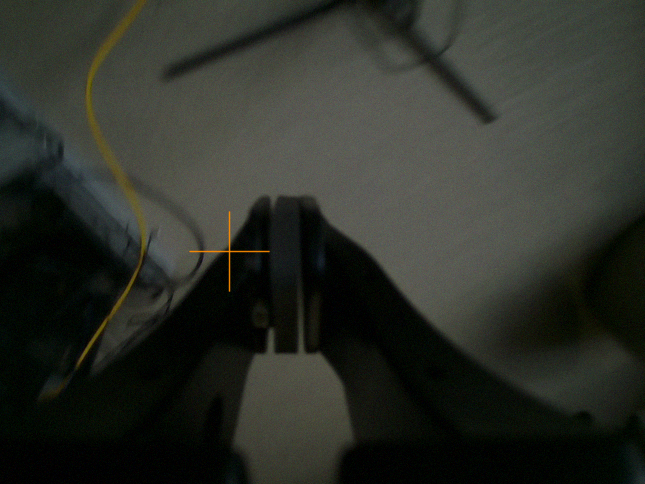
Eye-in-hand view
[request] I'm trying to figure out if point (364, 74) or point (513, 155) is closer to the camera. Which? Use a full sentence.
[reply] Measured from the camera, the closer of point (364, 74) and point (513, 155) is point (364, 74).
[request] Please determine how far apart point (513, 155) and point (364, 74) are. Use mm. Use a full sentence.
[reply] From point (513, 155) to point (364, 74) it is 154 mm.
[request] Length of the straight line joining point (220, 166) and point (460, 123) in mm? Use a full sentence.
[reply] Measured point to point, point (220, 166) and point (460, 123) are 192 mm apart.
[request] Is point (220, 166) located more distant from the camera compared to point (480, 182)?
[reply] No.
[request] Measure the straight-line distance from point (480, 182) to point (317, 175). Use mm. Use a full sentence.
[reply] As the crow flies, point (480, 182) to point (317, 175) is 147 mm.
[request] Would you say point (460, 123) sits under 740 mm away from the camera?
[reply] Yes.
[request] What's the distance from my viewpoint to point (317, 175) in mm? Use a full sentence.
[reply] From the viewpoint of this photo, point (317, 175) is 290 mm away.
